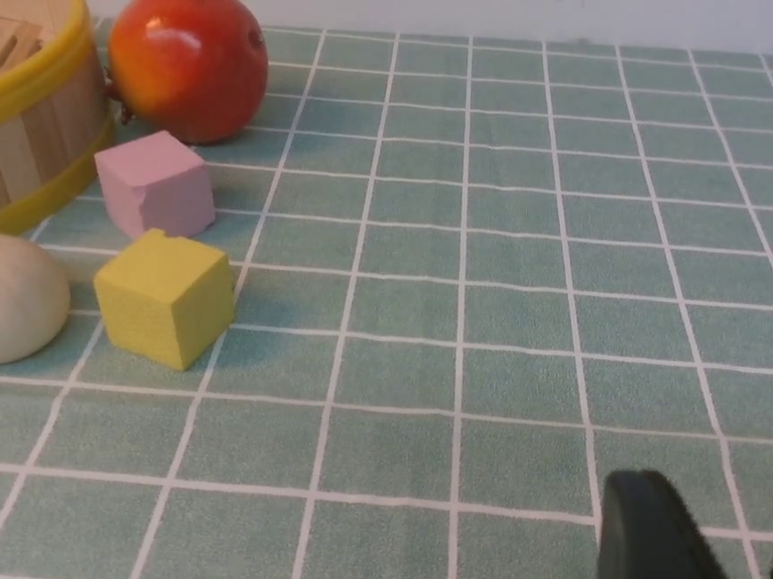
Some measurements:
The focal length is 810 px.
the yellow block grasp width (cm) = 5.3
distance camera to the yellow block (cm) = 29.2
